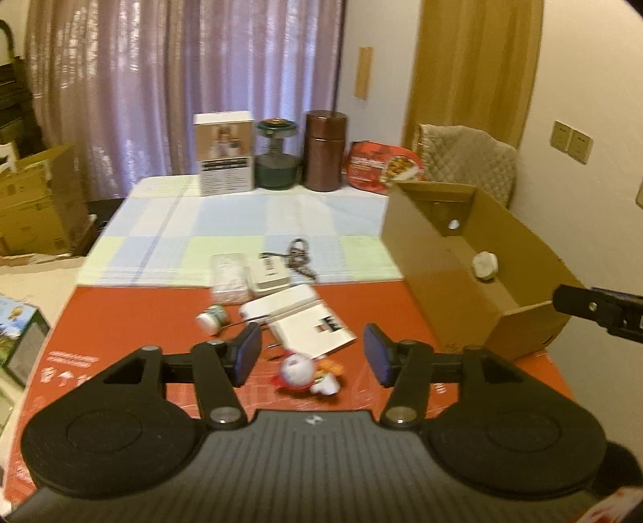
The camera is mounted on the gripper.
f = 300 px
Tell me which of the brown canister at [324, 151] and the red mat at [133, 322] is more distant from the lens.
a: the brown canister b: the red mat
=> a
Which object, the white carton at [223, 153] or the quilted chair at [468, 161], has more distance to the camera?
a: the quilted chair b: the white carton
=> a
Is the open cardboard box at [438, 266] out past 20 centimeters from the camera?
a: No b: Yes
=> b
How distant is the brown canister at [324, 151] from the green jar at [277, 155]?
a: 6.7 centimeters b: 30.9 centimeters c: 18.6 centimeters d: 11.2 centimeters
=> d
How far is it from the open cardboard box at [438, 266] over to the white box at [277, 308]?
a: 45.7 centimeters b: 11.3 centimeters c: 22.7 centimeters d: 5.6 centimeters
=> c
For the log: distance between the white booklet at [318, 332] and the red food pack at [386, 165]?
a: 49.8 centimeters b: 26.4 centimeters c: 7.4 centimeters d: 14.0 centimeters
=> a
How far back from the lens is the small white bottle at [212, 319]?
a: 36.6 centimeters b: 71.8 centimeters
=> a
